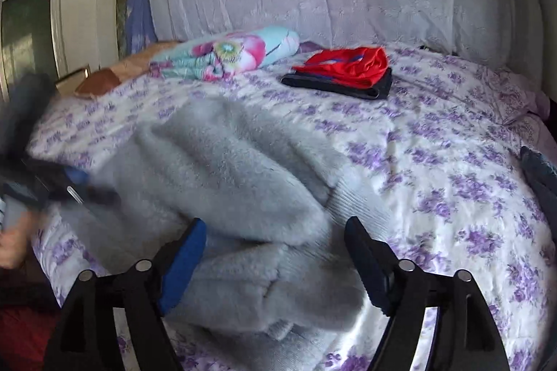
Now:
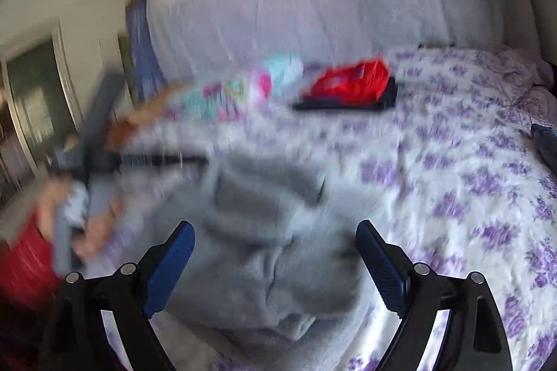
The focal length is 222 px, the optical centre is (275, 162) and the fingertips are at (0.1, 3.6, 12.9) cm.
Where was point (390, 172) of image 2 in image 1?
[378, 158]
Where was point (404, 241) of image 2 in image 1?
[390, 230]
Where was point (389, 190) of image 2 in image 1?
[377, 175]
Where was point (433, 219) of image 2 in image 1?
[420, 213]
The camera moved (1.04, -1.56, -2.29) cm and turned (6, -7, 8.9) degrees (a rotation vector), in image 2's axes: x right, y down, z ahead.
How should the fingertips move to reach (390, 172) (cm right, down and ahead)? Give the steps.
Match in image 1: (378, 158)
Lens distortion: too large to triangulate
Depth by eye ≈ 27.5 cm
Right of the camera ≈ 15.6 cm
Down from the camera ≈ 1.4 cm
Offset = (right, down, depth) − fingertips = (15.6, 1.4, 27.5) − (0.1, 3.6, 12.9) = (15.5, -2.2, 14.6) cm
Between the fingers? no
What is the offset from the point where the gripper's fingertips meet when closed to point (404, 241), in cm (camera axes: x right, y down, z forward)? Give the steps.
Match in image 1: (390, 230)
Lens distortion: too large to triangulate
Depth by eye ≈ 18.0 cm
Right of the camera ≈ 12.5 cm
Down from the camera ≈ 7.6 cm
Offset = (right, down, depth) − fingertips = (12.5, 7.6, 18.0) − (0.1, 3.6, 12.9) = (12.4, 4.0, 5.1) cm
Between the fingers? no
